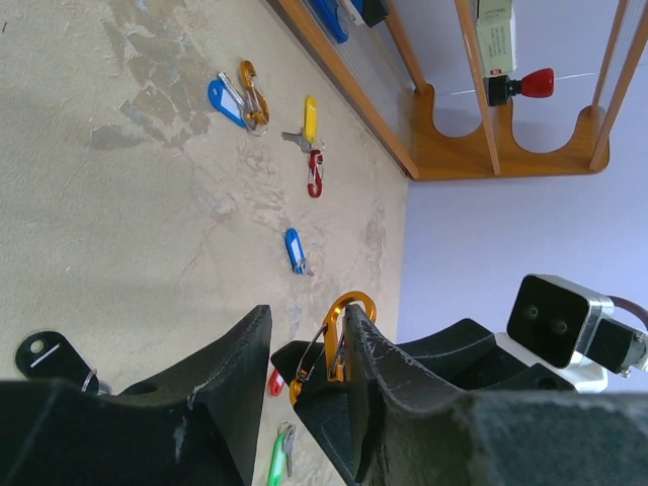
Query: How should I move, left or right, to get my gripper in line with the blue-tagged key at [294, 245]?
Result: left
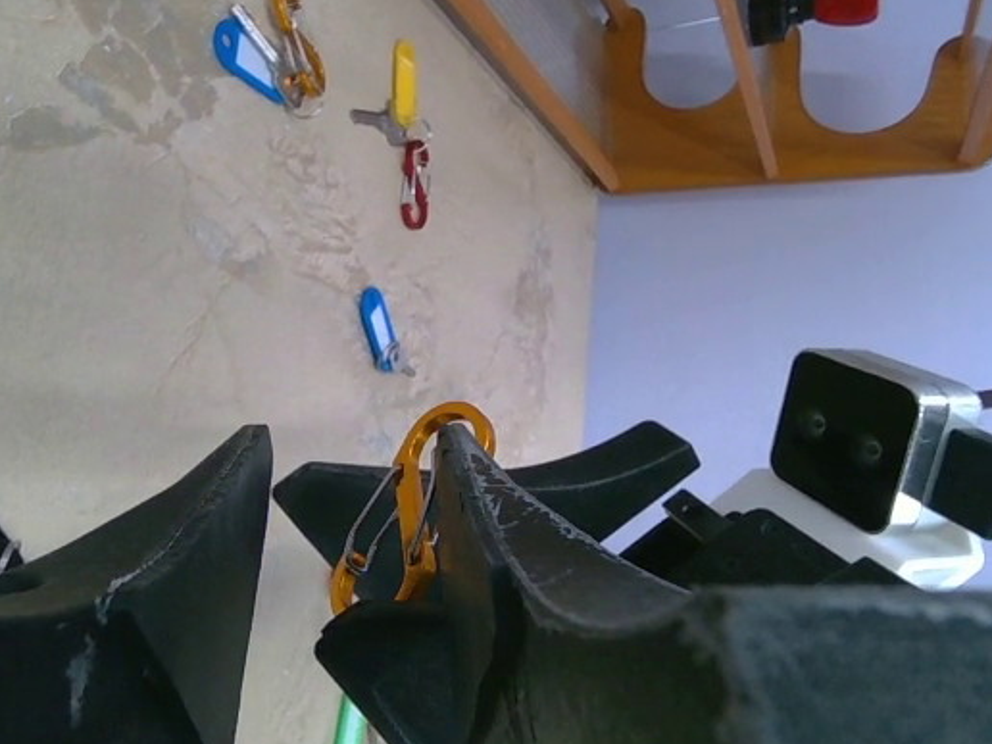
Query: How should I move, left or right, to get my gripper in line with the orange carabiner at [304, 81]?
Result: left
